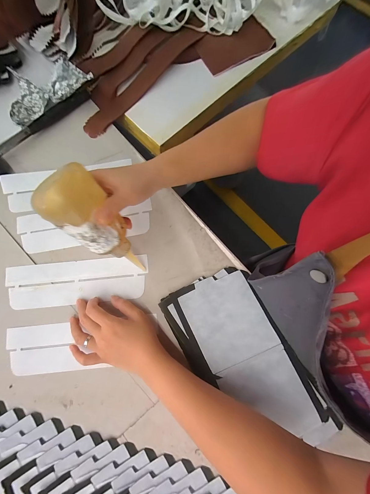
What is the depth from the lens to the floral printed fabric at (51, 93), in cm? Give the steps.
Edges: (16, 125), (91, 74)
Actual size across the line of sight ≈ 15.8 cm
Size in pixels = √((91 − 16)² + (125 − 74)²) = 91 px
Focal length ≈ 190 px
Depth = focal length × actual size / size in pixels = 190 × 15.8 / 91 = 33.0 cm
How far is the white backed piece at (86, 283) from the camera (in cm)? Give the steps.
Edges: (5, 285), (146, 272)
Actual size across the line of sight ≈ 22.8 cm
Size in pixels = √((146 − 5)² + (285 − 272)²) = 142 px
Depth = focal length × actual size / size in pixels = 190 × 22.8 / 142 = 30.5 cm
